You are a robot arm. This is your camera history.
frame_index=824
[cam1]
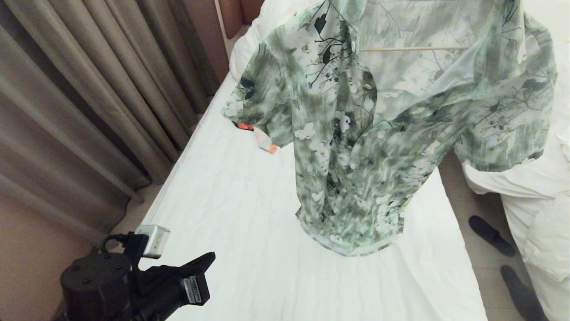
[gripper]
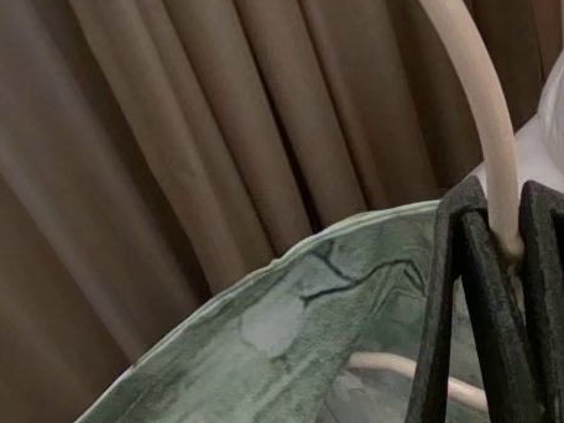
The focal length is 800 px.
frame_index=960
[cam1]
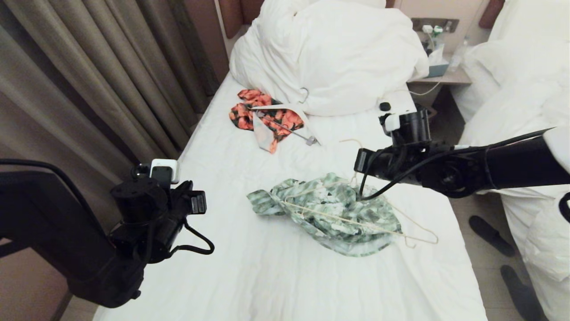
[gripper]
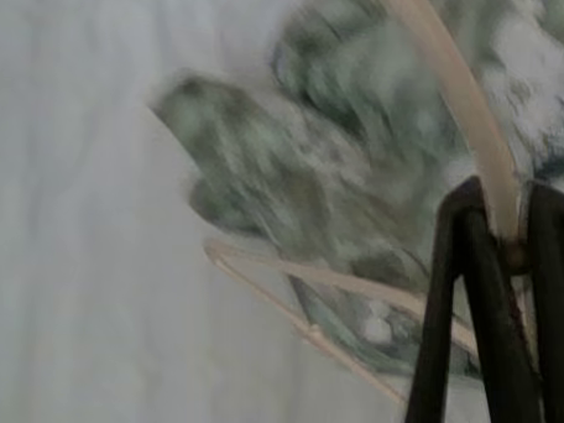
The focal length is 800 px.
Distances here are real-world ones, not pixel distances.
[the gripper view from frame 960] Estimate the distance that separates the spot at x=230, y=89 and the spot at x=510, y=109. approx. 0.2 meters
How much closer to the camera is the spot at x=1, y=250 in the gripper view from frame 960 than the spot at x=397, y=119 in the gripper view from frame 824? 1.3 meters
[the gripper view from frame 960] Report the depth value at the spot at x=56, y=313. approx. 0.7 meters
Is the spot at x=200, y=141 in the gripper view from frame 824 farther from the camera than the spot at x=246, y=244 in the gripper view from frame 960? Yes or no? yes
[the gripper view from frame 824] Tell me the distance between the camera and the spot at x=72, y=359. approx. 1.9 meters
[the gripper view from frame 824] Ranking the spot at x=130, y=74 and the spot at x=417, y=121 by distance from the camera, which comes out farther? the spot at x=417, y=121
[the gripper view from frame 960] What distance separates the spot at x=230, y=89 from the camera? approx. 0.5 meters
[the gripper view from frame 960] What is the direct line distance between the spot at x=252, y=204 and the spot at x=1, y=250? approx. 0.3 meters
